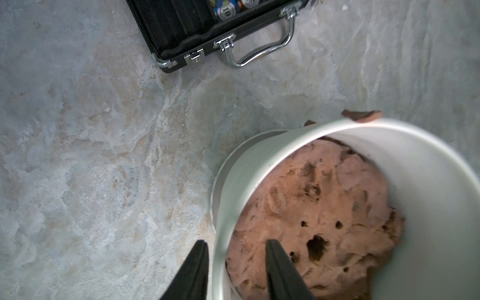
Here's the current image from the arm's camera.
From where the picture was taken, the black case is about 0.233m away.
